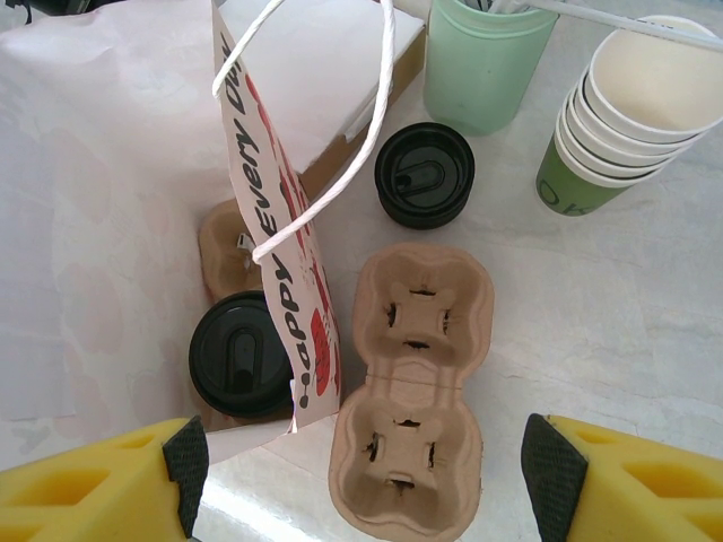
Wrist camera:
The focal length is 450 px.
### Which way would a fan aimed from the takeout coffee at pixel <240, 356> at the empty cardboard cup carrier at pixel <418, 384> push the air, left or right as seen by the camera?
Right.

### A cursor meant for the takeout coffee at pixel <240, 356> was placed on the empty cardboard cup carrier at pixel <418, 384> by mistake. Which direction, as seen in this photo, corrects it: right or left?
Left.

